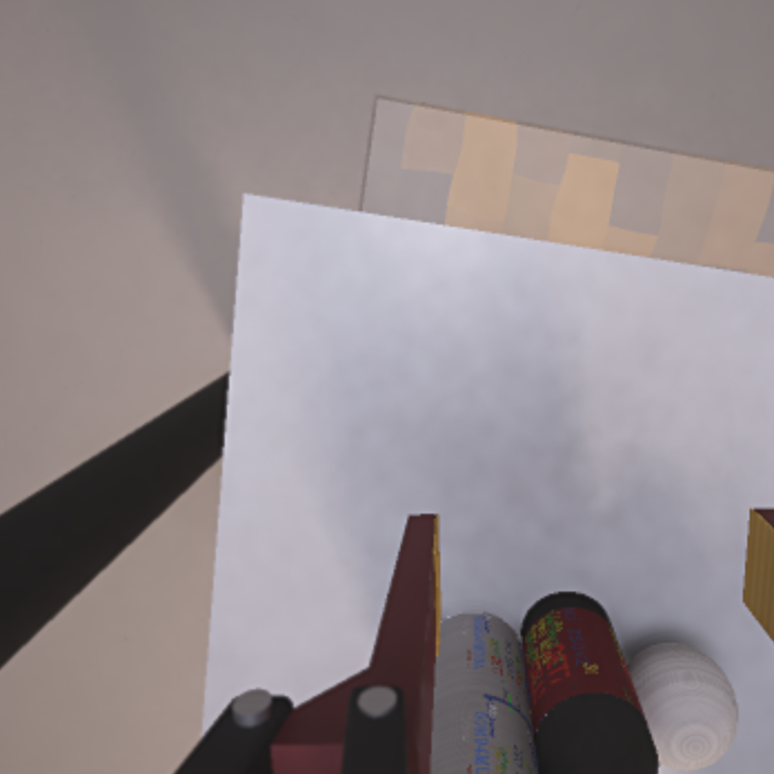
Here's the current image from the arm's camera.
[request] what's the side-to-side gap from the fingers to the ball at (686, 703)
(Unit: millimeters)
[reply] right by 77 mm
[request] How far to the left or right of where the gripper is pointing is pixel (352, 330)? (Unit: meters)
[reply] left by 0.079 m
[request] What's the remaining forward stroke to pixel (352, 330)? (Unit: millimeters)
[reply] 186 mm
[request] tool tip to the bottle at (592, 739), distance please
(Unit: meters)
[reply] 0.154 m
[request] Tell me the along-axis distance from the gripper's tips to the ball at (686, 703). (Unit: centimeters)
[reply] 13.5 cm
